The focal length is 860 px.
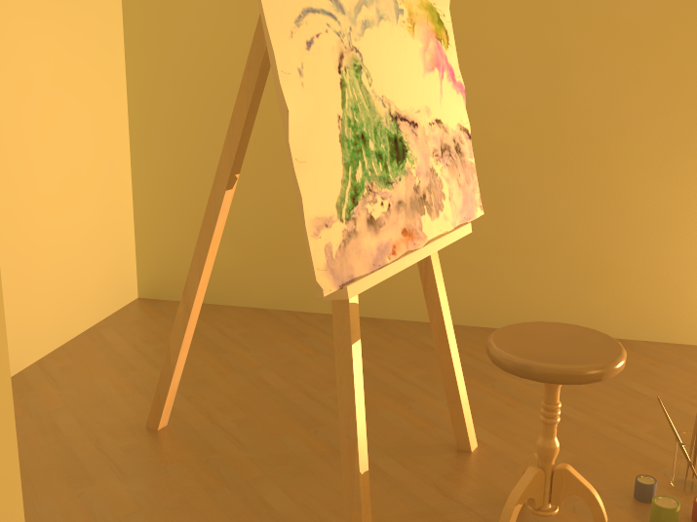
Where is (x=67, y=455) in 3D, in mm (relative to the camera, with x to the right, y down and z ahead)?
(-886, 614, 2734)

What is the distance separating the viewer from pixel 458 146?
2664 mm

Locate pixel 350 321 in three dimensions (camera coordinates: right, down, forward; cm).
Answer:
(0, 15, 213)

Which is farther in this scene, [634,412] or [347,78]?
[634,412]

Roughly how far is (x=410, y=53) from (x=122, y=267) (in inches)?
87.8

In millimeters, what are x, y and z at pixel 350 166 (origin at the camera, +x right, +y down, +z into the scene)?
(5, -228, 2070)

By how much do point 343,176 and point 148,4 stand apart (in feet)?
7.62

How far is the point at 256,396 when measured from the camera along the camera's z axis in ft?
10.4

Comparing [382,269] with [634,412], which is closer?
[382,269]

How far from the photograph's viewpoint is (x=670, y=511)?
232 centimetres

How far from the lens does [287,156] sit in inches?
156

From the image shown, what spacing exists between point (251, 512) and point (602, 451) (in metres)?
1.16

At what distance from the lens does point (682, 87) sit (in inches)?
138

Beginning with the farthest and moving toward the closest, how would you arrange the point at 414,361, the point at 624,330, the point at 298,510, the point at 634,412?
the point at 624,330, the point at 414,361, the point at 634,412, the point at 298,510

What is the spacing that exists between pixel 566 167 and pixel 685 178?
49 centimetres

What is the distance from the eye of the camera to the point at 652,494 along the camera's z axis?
2.48 m

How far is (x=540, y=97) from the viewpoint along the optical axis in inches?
144

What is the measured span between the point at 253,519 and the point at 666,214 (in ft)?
7.34

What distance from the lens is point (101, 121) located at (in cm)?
388

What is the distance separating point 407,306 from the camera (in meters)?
4.02

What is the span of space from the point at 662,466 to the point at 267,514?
1242 mm

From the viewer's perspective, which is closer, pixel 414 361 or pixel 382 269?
pixel 382 269

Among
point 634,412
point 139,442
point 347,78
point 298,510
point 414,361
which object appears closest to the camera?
point 347,78
